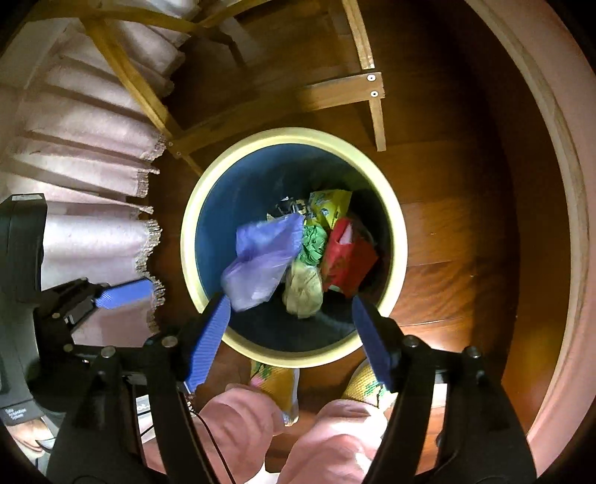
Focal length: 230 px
From the lens, pixel (x=433, y=184) is about 13.2 in away.
By my estimate, pixel (x=428, y=67) is 12.7 in from the camera.
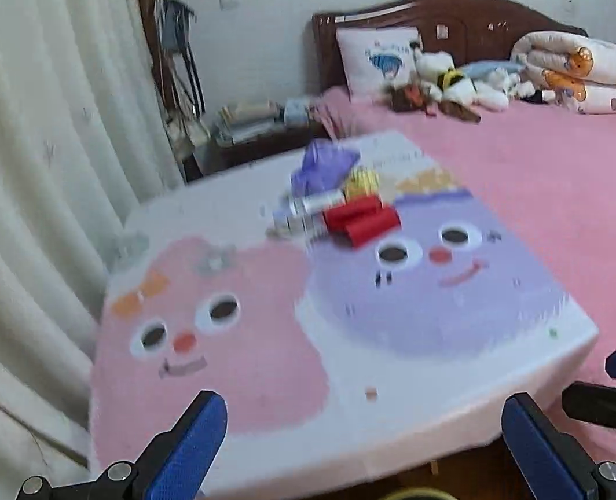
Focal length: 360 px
From the lens, the table @ (x=290, y=368) is about 15.7 in away.
By my estimate, the red packet @ (x=362, y=221) is 21.0 in from the camera.
